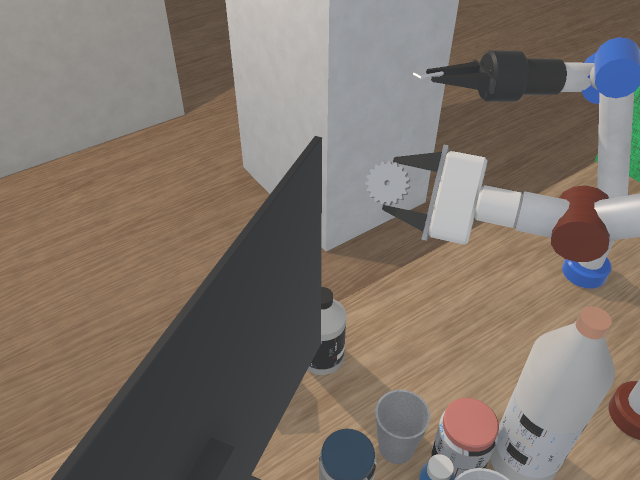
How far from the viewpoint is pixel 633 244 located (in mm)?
1123

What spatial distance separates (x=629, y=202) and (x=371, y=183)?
290mm

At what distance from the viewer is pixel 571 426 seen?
67.5 cm

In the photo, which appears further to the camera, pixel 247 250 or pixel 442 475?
pixel 442 475

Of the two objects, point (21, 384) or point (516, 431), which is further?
point (21, 384)

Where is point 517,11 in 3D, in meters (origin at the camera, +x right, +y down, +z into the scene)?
(1.136, -1.315, 3.473)

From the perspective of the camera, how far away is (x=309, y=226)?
2.112 feet

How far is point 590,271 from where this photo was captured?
1.03 metres

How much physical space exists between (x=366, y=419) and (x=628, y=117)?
56.1 centimetres

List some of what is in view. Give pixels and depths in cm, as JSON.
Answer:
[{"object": "bottle", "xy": [555, 398], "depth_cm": 64.7}, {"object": "jar", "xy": [347, 456], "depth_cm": 71.6}]

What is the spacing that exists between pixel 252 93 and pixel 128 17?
25.38 inches

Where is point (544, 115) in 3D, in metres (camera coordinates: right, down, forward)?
(1.006, -0.558, 2.705)

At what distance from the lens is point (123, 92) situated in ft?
8.07

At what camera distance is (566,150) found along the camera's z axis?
251.8cm

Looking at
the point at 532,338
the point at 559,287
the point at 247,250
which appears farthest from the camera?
the point at 559,287

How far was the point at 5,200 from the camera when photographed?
2.28 meters

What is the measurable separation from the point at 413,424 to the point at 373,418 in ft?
0.23

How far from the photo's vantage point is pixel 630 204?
2.125 feet
